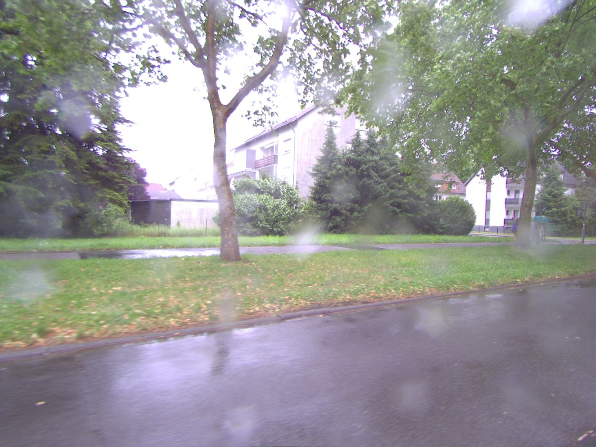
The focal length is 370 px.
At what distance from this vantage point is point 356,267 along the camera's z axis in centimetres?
983

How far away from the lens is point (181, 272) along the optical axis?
796 cm

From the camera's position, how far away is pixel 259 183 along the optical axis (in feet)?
93.2

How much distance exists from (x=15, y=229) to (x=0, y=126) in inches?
212

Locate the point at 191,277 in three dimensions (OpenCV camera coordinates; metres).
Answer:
(-2.21, 1.08, 7.52)

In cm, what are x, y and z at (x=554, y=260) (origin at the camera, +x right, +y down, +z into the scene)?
(894, 126, 1314)

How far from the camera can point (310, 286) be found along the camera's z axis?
7.22 metres

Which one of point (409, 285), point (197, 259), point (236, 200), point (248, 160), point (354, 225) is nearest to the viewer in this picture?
point (409, 285)

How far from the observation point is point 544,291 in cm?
848

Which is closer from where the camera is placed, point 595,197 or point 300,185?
point 300,185

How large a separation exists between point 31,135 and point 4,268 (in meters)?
13.9

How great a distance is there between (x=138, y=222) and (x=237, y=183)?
7.74 meters

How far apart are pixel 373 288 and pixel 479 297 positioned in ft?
9.97

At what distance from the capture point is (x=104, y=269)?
25.3ft

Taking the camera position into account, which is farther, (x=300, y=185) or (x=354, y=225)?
(x=300, y=185)

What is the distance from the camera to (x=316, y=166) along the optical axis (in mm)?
31829

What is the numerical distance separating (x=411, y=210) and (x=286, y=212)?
1423cm

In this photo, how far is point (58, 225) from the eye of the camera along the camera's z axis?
23738mm

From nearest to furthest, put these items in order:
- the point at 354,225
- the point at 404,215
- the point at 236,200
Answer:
the point at 236,200
the point at 354,225
the point at 404,215

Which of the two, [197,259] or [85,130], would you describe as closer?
[197,259]

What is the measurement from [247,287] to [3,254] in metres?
7.52

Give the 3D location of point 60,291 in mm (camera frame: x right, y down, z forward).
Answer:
(-3967, 1082, 5975)

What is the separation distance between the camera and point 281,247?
560 inches
